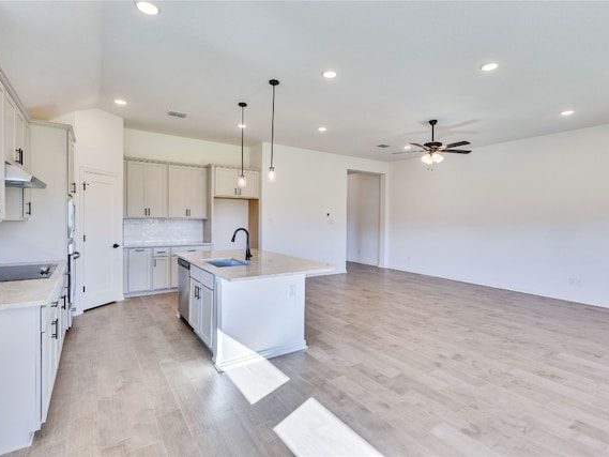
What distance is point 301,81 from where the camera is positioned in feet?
11.6

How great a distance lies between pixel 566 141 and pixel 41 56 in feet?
23.7

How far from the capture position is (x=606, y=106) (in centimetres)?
426

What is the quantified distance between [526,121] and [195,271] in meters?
5.24

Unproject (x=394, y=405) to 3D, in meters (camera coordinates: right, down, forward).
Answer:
(0.66, 1.30, 2.36)

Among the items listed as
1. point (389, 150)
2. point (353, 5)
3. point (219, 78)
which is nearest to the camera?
point (353, 5)

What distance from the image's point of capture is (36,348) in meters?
1.86

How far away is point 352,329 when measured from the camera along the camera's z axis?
3914mm

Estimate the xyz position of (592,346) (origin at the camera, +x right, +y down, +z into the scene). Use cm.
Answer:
(316, 129, 353)

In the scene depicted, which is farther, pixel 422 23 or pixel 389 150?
pixel 389 150

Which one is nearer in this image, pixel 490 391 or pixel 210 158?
pixel 490 391

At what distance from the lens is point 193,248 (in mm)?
5591

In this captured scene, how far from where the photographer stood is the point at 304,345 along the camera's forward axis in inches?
131

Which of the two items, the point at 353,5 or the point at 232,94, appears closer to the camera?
the point at 353,5

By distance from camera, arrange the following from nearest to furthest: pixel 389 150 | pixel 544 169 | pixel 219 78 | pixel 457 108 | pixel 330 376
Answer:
pixel 330 376 < pixel 219 78 < pixel 457 108 < pixel 544 169 < pixel 389 150

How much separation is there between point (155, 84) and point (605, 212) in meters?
6.80

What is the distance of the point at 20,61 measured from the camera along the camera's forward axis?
2.57 meters

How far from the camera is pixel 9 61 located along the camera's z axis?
2.53 metres

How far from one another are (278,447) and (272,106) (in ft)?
12.7

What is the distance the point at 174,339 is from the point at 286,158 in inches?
173

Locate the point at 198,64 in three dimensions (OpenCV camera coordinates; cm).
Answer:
(-106, -163, 316)

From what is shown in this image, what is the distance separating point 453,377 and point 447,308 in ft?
7.39

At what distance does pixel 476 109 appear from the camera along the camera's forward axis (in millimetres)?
4397
